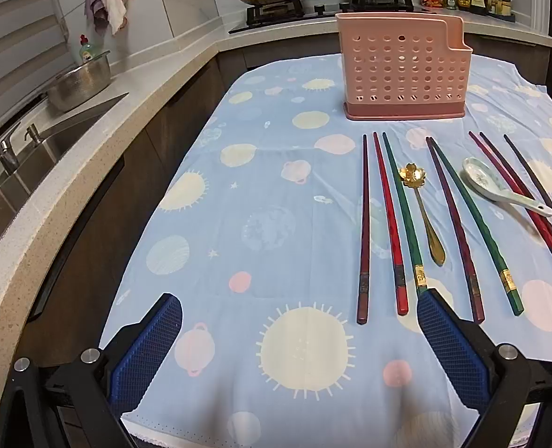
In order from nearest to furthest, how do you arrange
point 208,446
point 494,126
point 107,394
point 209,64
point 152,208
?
point 107,394 → point 208,446 → point 494,126 → point 152,208 → point 209,64

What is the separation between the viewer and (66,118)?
2.131 ft

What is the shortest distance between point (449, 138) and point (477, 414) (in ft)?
1.032

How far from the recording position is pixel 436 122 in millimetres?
333

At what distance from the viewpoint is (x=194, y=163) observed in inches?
14.70

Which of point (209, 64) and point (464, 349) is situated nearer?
point (464, 349)

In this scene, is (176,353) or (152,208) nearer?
(176,353)

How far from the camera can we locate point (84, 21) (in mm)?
688

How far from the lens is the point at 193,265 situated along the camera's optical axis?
0.843 feet

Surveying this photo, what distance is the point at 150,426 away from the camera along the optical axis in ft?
0.521

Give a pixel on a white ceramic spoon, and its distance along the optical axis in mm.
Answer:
(486, 182), 243 mm

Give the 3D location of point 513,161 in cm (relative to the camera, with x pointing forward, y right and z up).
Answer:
(25.8, 28.8, 7.3)

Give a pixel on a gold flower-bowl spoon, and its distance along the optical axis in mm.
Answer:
(424, 209), 244 mm

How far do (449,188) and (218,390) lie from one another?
0.277 metres

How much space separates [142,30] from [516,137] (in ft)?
3.588

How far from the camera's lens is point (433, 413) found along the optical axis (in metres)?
0.132

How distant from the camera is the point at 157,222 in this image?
31.0cm

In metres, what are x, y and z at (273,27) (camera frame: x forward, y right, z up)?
(0.785, -0.020, 0.639)

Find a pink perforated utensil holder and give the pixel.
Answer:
(404, 70)
